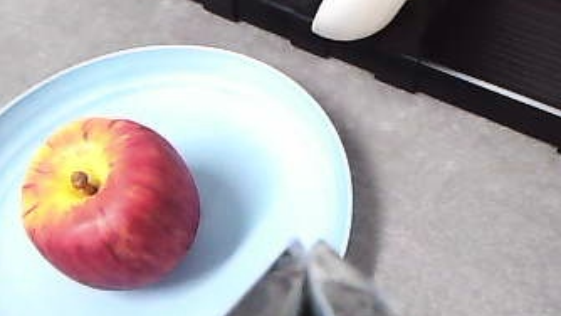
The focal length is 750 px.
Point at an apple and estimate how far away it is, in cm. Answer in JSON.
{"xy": [111, 200], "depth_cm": 29.4}
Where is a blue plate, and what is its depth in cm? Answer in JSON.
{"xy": [244, 136], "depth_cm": 38.3}
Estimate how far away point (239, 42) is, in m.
0.433
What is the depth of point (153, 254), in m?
0.306
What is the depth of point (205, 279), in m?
0.341
